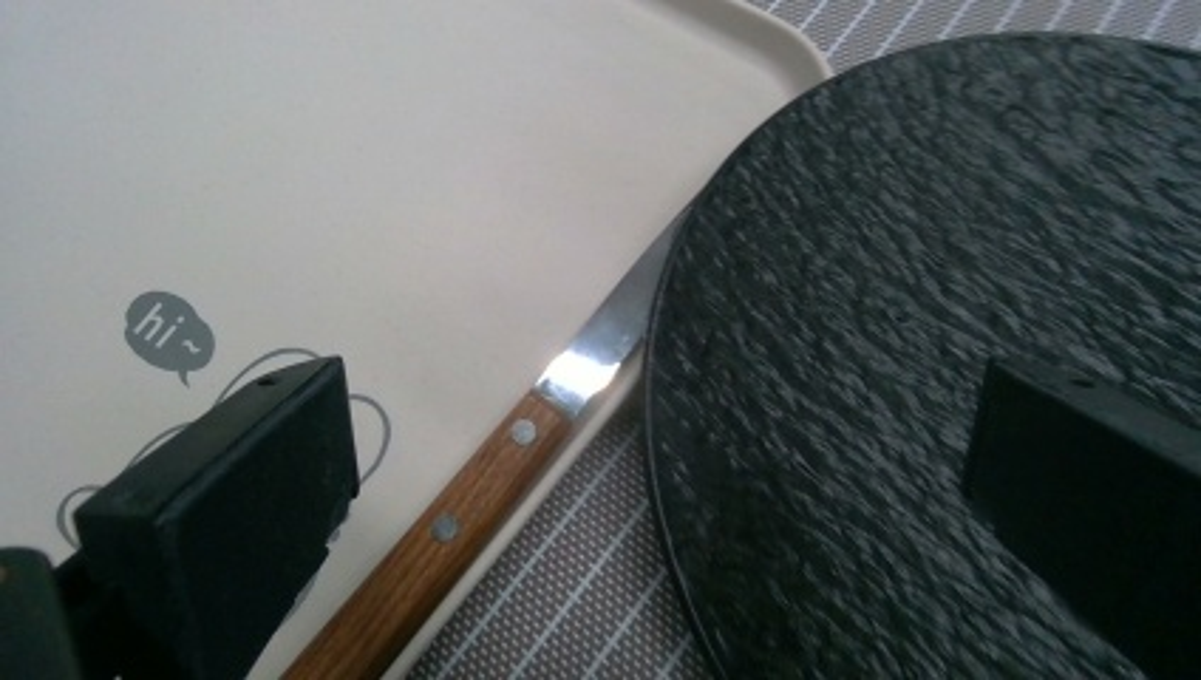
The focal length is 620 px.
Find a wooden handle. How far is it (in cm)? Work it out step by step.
Position in the image: (369, 630)
Edges: (409, 532), (461, 576)
Size in the image = √((461 − 409)² + (576 − 532)²) = 68 px
Physical size ≈ 1.5 cm
Depth = focal length × physical size ÷ size in the image = 620 × 1.5 ÷ 68 = 13.7 cm
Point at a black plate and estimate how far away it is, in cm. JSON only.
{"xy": [944, 222], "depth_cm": 15.6}
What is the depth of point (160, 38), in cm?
21.2
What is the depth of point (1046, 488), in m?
0.076
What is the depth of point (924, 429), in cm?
14.0
